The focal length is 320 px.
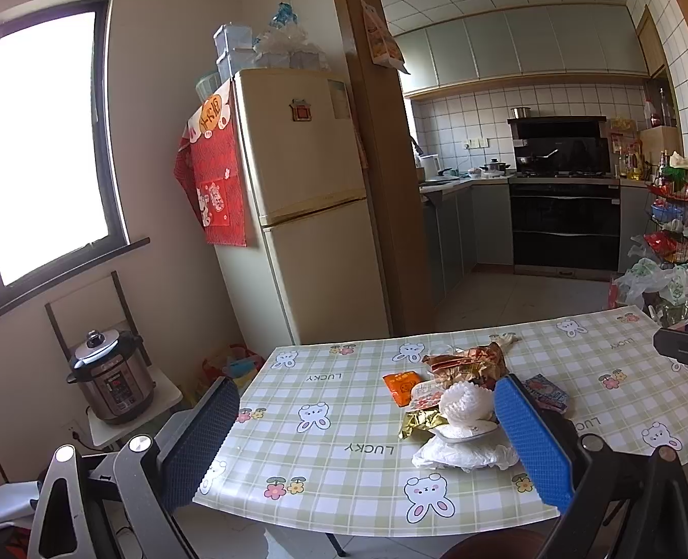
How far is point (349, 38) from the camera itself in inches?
40.21

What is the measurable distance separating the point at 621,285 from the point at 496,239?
117.0 centimetres

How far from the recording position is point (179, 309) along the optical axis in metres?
1.288

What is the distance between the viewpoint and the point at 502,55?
1.847m

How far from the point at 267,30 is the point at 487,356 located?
1234mm

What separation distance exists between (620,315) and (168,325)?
173.5 cm

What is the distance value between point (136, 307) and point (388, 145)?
49.63 inches

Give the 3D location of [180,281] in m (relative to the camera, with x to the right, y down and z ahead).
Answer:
(-0.741, 0.004, 1.285)

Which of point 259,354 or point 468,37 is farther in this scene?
point 468,37

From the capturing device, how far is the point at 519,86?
2090mm

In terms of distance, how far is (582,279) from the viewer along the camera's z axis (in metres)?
1.948

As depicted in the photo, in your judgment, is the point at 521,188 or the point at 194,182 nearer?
the point at 194,182

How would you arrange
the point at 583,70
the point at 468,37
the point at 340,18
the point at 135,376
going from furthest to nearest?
the point at 468,37
the point at 583,70
the point at 340,18
the point at 135,376

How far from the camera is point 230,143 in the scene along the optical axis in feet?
2.943

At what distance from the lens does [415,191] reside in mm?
1408

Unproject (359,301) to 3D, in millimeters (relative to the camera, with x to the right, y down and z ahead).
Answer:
(62, 87, 1229)

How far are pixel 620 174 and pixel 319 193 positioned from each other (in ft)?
7.750

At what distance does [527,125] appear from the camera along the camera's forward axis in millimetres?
2138

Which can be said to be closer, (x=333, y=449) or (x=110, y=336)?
(x=333, y=449)

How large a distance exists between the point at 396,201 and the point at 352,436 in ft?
3.221

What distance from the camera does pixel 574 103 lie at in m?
1.849

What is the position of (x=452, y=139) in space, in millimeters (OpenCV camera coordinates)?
(1046, -1386, 2755)

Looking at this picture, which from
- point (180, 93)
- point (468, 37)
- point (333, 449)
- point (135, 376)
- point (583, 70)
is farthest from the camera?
point (468, 37)
